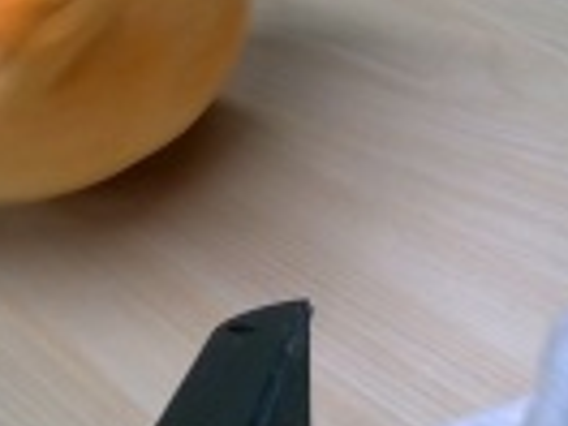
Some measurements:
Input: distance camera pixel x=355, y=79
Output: 28.2 cm from the camera.
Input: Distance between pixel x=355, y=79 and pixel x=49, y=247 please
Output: Estimated: 9.9 cm.
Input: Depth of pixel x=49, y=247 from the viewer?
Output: Pixel x=49, y=247 sits about 26.7 cm away.
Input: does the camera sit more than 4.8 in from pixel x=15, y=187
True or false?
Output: true
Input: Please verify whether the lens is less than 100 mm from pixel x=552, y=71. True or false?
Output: false
